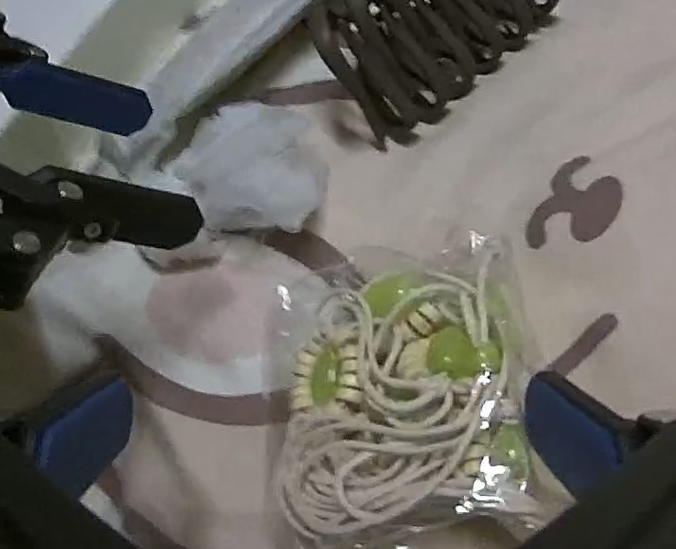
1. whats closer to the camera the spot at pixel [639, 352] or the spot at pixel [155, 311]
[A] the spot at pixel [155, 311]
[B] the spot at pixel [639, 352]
B
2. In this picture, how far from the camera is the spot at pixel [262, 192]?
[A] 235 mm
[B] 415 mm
A
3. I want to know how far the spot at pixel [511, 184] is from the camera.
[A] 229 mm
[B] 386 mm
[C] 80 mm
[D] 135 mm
A
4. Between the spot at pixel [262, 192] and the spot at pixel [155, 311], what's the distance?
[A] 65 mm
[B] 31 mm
A
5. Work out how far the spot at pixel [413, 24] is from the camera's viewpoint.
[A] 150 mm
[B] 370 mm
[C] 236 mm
C
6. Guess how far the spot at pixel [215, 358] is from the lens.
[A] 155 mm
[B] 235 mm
B
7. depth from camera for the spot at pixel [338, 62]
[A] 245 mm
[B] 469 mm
A
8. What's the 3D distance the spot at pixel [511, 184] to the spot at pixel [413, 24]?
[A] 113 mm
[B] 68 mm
B
